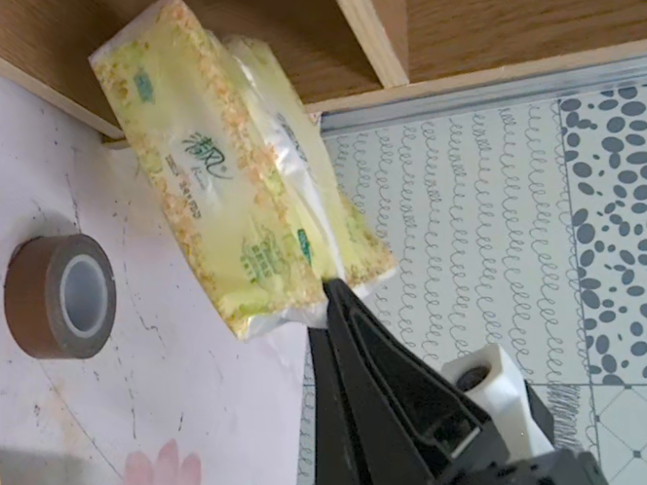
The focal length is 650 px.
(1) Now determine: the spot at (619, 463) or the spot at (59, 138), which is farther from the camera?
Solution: spot at (619, 463)
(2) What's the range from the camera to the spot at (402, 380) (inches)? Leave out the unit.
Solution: 10.3
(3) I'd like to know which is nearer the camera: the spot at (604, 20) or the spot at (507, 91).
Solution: spot at (604, 20)
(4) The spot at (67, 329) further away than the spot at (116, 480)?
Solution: no
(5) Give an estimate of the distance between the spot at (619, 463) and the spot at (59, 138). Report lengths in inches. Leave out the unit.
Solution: 22.4
